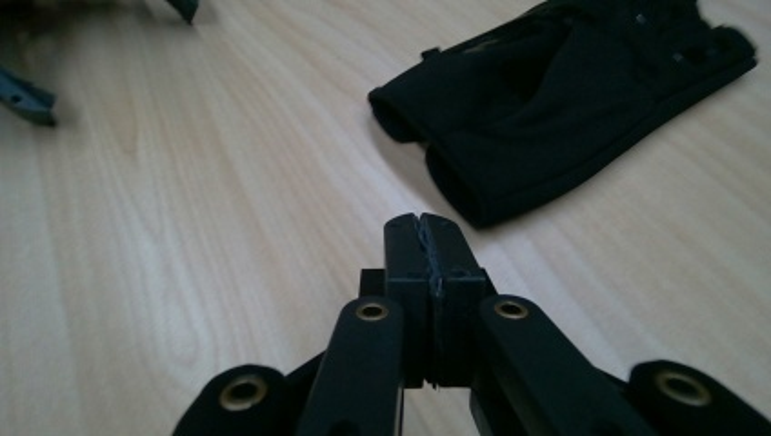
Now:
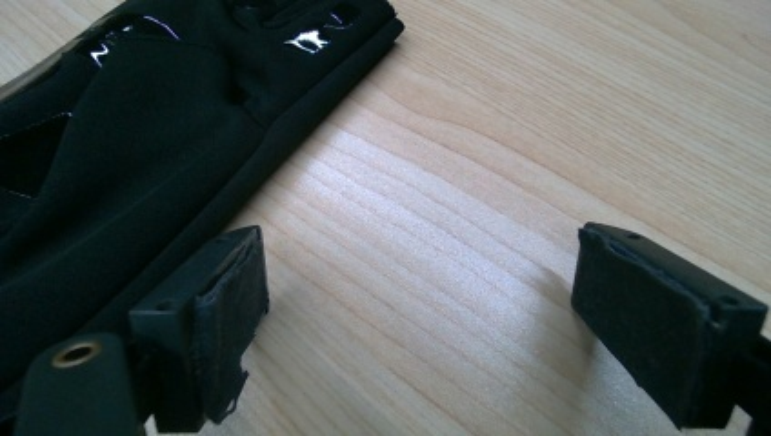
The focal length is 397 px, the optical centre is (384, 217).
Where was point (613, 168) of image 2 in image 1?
out of view
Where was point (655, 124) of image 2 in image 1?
out of view
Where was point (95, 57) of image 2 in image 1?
moved
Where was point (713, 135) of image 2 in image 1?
out of view
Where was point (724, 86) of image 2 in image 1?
out of view
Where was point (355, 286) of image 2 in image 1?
out of view
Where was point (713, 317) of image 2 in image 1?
on the gripper
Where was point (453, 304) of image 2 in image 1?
out of view
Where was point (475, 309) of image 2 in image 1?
out of view
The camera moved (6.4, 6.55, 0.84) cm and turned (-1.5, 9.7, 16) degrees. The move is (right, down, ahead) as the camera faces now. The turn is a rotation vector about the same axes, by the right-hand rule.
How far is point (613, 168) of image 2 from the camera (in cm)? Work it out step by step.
Same point in image 1: out of view, so can't triangulate
Depth ≈ 12.4 cm
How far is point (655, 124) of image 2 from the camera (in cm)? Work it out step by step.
Same point in image 1: out of view, so can't triangulate
Depth ≈ 13.3 cm
